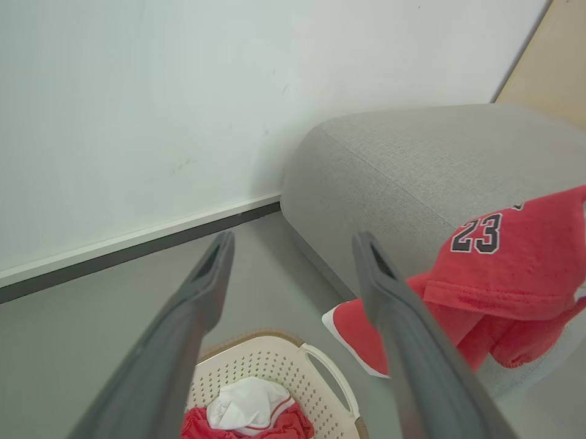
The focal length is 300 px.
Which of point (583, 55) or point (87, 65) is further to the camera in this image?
point (583, 55)

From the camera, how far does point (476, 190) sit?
47.3 centimetres

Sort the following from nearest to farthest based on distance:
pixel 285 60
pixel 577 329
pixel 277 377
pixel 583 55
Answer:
1. pixel 577 329
2. pixel 277 377
3. pixel 285 60
4. pixel 583 55

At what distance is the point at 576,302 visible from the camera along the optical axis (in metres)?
0.183

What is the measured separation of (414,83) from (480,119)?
0.304 meters

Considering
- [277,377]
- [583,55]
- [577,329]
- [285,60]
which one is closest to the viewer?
[577,329]

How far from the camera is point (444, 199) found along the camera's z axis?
1.517 feet

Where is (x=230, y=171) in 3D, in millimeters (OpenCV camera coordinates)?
(-141, -110, 681)

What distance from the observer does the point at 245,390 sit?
45.3cm

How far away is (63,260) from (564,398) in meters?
1.054

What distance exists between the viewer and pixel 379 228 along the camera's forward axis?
49.5cm

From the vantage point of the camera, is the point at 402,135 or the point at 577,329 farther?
the point at 402,135

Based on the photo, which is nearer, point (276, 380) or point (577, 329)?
point (577, 329)

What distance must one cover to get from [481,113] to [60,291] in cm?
101.0

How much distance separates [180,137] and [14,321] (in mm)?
438

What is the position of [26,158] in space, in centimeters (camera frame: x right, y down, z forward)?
(-38.6, -9.0, 41.8)

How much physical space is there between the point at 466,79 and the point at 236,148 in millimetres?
959

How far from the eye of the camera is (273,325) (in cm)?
59.5

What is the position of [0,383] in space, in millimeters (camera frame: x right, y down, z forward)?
(-447, 249, 413)

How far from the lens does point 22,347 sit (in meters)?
0.461

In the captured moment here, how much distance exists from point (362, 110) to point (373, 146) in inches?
13.69

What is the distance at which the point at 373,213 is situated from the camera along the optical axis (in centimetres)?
50.2

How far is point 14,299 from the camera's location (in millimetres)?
516
